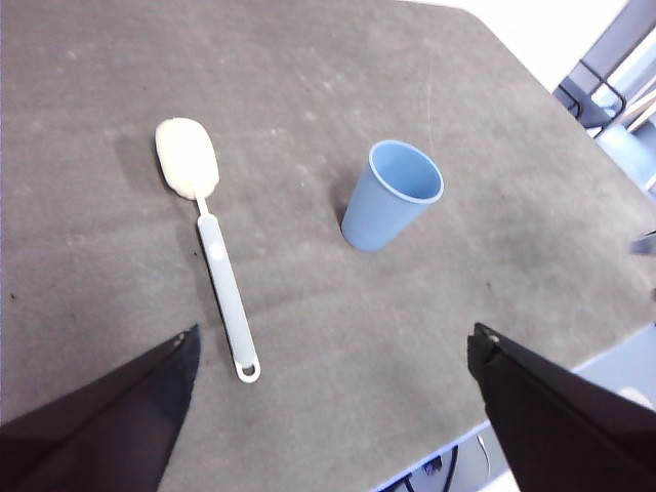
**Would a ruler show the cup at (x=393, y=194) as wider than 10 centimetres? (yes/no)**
No.

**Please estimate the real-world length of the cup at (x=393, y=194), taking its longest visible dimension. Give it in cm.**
I'd put the cup at (x=393, y=194) at 12.3 centimetres.

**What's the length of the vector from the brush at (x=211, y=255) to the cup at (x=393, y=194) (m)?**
I get 0.177 metres.

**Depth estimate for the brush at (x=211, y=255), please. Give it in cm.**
It's roughly 43.0 centimetres from the lens.

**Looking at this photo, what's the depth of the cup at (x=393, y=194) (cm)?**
About 42.8 centimetres.

